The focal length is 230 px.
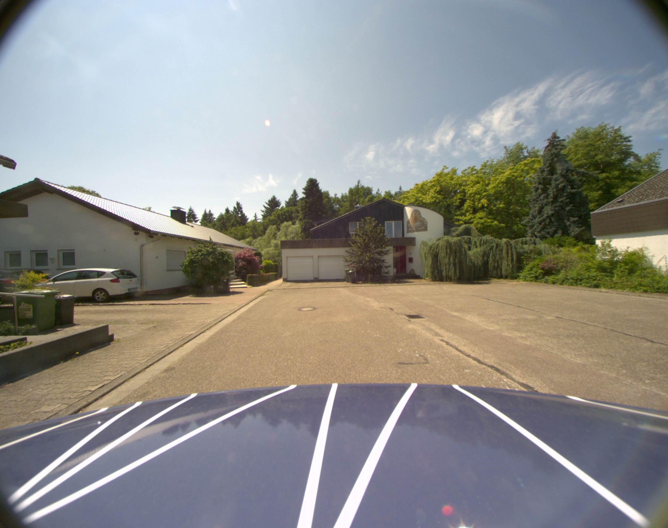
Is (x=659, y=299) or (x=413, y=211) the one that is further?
(x=413, y=211)

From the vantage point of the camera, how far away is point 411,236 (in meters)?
20.9

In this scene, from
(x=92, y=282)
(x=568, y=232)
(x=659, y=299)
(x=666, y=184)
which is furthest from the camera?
(x=568, y=232)

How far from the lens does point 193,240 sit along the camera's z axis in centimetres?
1604

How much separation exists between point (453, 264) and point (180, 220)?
78.2ft

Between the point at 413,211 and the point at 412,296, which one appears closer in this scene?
the point at 412,296

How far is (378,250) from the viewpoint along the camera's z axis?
20294mm

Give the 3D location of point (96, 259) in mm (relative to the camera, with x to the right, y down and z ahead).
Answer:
(-13299, -388, 13080)

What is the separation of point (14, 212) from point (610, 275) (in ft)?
76.7

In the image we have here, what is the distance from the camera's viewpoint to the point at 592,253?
12.2m

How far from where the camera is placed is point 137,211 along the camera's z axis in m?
17.3

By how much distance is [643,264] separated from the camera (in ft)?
39.3

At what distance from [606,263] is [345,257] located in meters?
14.8

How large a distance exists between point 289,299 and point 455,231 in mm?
16655

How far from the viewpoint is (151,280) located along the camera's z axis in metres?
13.5

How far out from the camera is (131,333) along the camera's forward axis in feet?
20.4

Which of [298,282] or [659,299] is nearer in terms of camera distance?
[659,299]

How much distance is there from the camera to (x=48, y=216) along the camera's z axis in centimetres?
1301

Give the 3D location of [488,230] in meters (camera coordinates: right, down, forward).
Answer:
(24.60, -5.75, 37.64)

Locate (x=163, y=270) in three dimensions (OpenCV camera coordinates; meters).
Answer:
(-10.53, 0.22, 14.39)

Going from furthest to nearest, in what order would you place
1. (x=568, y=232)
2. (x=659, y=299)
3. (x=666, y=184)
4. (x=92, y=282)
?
(x=568, y=232) → (x=666, y=184) → (x=92, y=282) → (x=659, y=299)

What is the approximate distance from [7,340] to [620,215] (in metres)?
24.1

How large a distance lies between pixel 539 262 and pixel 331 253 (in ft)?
46.8
